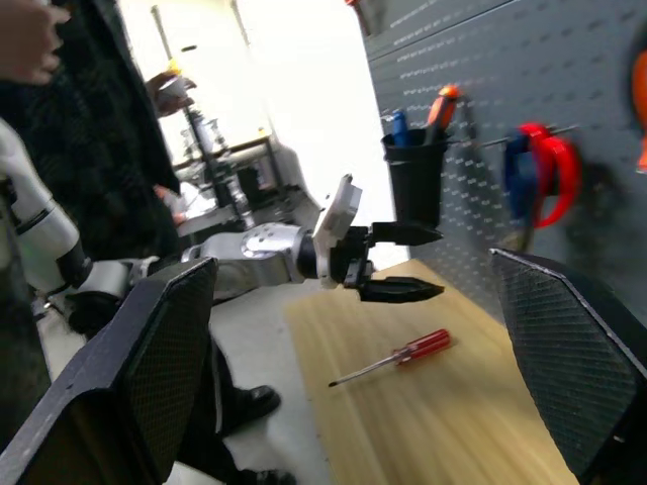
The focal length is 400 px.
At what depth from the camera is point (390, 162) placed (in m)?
0.476

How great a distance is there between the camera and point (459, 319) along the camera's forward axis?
580 mm

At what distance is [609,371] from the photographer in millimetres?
63

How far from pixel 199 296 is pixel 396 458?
0.385 meters

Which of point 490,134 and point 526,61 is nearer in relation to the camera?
point 526,61

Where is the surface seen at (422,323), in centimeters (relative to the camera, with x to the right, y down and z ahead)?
(15.6, 12.6, 59.4)

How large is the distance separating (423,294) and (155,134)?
716 millimetres

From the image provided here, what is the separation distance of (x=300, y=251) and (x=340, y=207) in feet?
0.270

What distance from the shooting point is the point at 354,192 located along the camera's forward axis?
38.2 cm

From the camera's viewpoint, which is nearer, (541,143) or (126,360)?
(126,360)

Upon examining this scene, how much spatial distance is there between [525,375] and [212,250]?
0.398m

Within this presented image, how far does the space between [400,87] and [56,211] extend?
1.607ft

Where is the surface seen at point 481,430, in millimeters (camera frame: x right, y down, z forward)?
(166, 194, 400)

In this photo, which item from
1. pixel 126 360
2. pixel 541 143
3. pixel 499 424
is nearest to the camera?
pixel 126 360

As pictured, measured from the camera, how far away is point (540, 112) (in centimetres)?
35.3

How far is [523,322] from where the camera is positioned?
0.292 ft

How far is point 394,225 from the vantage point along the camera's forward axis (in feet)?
1.410

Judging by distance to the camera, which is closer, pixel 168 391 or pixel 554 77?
pixel 168 391

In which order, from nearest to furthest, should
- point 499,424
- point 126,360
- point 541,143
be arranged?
point 126,360
point 541,143
point 499,424

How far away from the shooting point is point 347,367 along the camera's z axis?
547 mm

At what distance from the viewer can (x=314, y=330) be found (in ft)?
2.160

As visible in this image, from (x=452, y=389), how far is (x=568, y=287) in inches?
17.17

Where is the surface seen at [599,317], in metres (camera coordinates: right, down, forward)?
(0.047, 0.013, 0.066)
